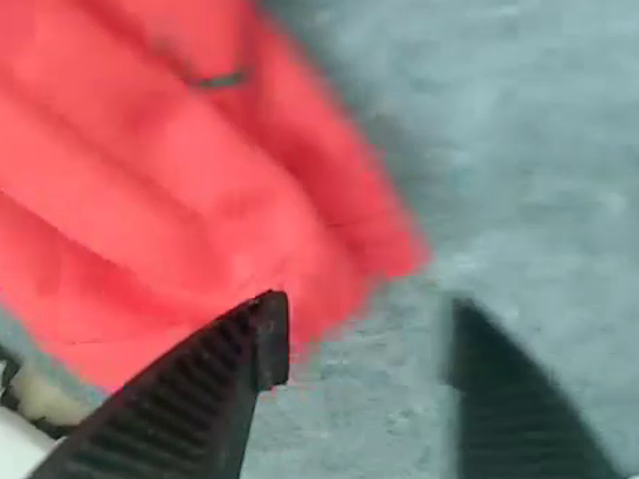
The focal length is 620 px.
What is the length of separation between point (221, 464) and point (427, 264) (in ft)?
0.323

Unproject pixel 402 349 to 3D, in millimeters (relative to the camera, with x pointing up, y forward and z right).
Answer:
(-35, 197, 26)

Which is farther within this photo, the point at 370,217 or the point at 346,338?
the point at 346,338

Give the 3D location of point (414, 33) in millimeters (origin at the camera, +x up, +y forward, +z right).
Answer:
(47, 138, 22)

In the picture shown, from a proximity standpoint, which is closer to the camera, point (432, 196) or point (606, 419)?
point (432, 196)

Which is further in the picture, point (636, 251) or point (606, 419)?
point (606, 419)

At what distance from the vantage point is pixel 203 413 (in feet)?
0.319

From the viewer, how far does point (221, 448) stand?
9.2cm

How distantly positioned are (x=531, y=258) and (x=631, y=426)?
3.00 inches

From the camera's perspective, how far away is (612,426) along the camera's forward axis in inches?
7.98

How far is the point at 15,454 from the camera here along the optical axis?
0.771ft

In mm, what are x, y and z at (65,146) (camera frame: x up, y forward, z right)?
(24, 157, -64)

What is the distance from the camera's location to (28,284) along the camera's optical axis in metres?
0.184

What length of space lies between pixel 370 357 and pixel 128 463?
0.403 ft

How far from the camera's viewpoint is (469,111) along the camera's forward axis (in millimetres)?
147

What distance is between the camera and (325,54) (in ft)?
0.475

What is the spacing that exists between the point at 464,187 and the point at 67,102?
10.2cm

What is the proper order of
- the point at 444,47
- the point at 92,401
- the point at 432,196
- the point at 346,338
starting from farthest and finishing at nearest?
the point at 92,401 → the point at 346,338 → the point at 432,196 → the point at 444,47

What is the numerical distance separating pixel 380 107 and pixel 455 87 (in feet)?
0.061

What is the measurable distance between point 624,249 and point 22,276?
169 mm

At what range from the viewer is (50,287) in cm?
18.4

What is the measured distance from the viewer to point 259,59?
14.3 centimetres

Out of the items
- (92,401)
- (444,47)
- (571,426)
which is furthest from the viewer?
(92,401)
